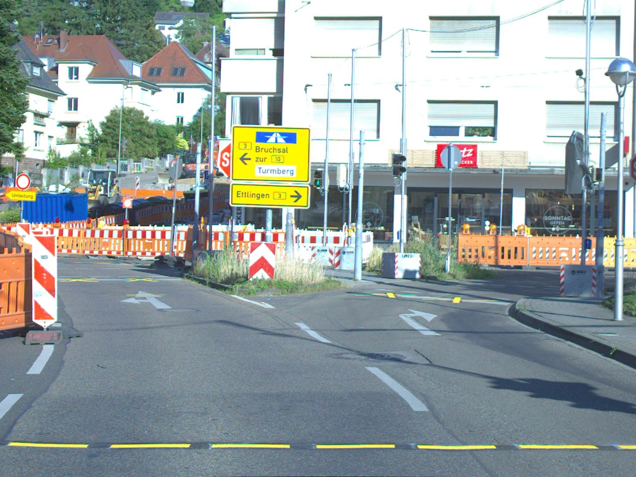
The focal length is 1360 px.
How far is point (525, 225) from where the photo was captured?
48.3 meters

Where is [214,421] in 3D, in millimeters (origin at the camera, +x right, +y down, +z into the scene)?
(-776, 1363, 10178)

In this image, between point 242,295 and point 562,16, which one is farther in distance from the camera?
point 562,16

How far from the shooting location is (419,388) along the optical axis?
12.3m

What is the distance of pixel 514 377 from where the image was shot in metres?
13.2

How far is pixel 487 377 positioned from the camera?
13255mm

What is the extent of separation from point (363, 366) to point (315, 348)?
1.89 m

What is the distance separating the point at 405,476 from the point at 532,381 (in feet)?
16.5

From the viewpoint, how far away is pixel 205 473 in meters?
8.11

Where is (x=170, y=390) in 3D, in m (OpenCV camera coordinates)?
(-1.28, 1.32, 11.87)

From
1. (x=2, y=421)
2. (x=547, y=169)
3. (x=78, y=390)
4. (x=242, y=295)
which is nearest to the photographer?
(x=2, y=421)

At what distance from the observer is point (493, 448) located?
916cm

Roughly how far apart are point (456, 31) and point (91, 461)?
41.8m

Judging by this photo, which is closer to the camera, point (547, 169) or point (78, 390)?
point (78, 390)

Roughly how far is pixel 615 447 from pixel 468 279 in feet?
78.1

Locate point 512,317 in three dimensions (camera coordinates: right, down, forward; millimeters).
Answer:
(3108, 1249, 21709)

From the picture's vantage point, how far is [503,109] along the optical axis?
48613 mm

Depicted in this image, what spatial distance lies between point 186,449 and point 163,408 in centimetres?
186

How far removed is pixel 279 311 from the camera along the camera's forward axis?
21.6 m

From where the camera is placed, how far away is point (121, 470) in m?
8.23

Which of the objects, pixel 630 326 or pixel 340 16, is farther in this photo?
pixel 340 16

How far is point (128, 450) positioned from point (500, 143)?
4051 centimetres

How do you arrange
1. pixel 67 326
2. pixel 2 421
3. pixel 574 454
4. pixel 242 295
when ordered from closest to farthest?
1. pixel 574 454
2. pixel 2 421
3. pixel 67 326
4. pixel 242 295
